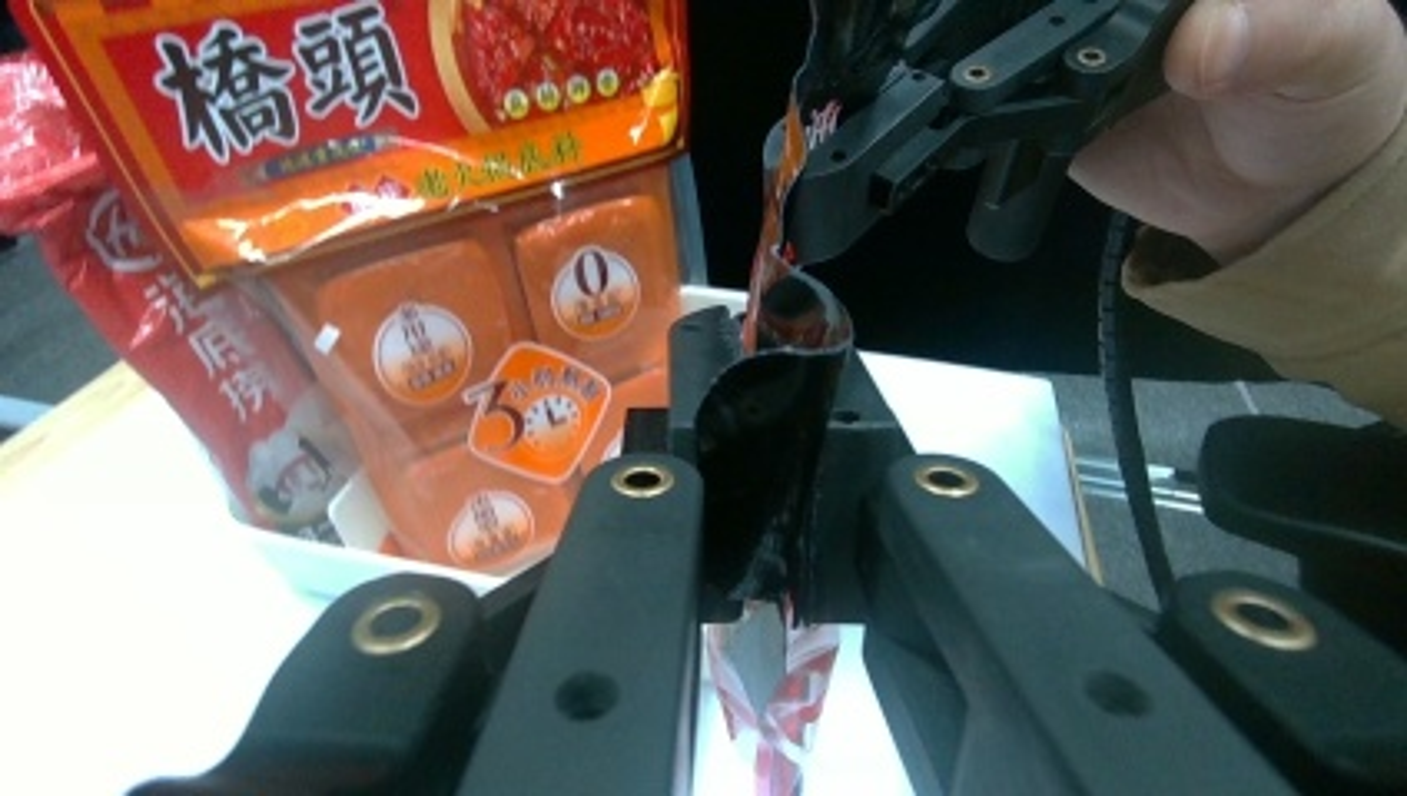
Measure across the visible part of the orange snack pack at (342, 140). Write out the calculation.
Real span ≈ 17.7 cm
Edge pixels: (97, 140), (681, 140)
Span in pixels = 681 - 97 = 584 px
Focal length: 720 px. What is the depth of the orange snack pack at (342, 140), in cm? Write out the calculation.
Depth = focal length * real span / span in pixels = 720 * 17.7 / 584 = 21.8 cm
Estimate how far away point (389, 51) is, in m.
0.22
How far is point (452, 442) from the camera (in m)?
0.27
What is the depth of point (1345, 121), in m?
0.18
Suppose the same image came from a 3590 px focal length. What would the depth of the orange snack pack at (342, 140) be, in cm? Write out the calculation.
Depth = focal length * real span / span in pixels = 3590 * 17.7 / 584 = 108.8 cm
